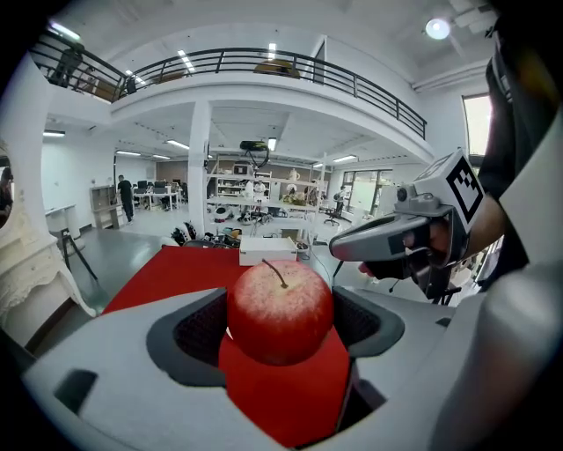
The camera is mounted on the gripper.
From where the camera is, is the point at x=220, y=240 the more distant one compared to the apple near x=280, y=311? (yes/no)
yes
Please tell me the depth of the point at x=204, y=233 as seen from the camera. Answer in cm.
215.8 cm
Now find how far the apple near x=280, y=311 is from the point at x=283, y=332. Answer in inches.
0.6 in
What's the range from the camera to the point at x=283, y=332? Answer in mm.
74 mm
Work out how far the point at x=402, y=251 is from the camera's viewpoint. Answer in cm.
10.4 cm
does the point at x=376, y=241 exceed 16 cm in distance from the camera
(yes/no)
no
